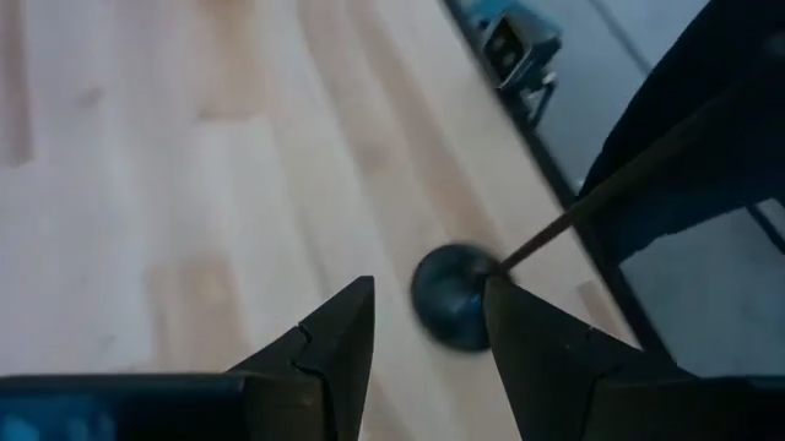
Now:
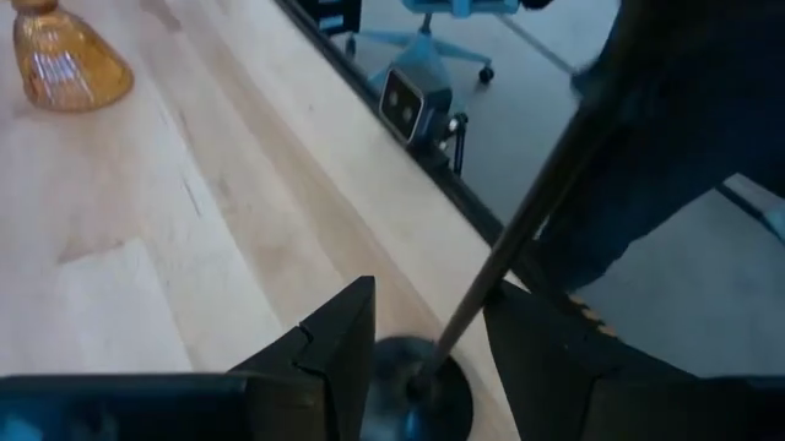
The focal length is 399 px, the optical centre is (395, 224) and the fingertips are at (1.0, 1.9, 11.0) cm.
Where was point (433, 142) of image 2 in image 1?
[523, 91]
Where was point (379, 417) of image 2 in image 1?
[449, 295]
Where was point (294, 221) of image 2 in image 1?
[392, 129]
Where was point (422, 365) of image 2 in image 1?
[486, 266]
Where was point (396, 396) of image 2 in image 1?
[466, 284]
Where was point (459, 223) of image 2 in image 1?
[528, 168]
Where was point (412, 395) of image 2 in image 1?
[479, 283]
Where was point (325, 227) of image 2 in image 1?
[417, 142]
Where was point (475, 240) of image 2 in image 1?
[540, 187]
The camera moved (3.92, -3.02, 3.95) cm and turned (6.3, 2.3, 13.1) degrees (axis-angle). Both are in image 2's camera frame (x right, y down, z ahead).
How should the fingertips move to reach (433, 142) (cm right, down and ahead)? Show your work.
In image 1: (523, 91)
Lens distortion: small
Corrected for the turn = (523, 91) rotated by (-6.3, -2.3, -13.1) degrees = (475, 117)
Shift in x = 475 - 433 = 42 px
Pixels from centre = 475 - 395 = 80 px
Depth = (focal length * move right - pixels from centre * move ahead) / shift = (399 * 3.92 - 80 * 3.95) / 42 = (1564.08 - 316) / 42 = 1248.08 / 42 = 29.7 cm
Right of the camera = (x - centre x) * depth / focal length = (433 - 395) * 29.7 / 399 = 2.8 cm
Down from the camera = (y - centre y) * depth / focal length = (142 - 224) * 29.7 / 399 = -6.1 cm
From the fingertips = (right, down, depth) - fingertips = (2.8, -6.1, 29.7) - (1.0, 1.9, 11.0) = (1.8, -8.0, 18.7) cm
If I closed now, would that point be between the fingertips? no
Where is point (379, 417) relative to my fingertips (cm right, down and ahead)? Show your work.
In image 1: (449, 295)
Lens distortion: small
Corrected for the turn = (449, 295) rotated by (-6.3, -2.3, -13.1) degrees = (454, 328)
Shift in y = 328 - 417 = -89 px
Pixels from centre = 328 - 224 = 104 px
Depth = (focal length * move down - pixels from centre * move ahead) / shift = (399 * (-3.02) - 104 * 3.95) / (-89) = (-1204.98 - 410.8) / (-89) = -1615.78 / (-89) = 18.2 cm
Right of the camera = (x - centre x) * depth / focal length = (379 - 395) * 18.2 / 399 = -0.7 cm
Down from the camera = (y - centre y) * depth / focal length = (417 - 224) * 18.2 / 399 = 8.8 cm
From the fingertips = (right, down, depth) - fingertips = (-0.7, 8.8, 18.2) - (1.0, 1.9, 11.0) = (-1.7, 6.9, 7.2) cm
If I closed now, would that point be between the fingertips? no
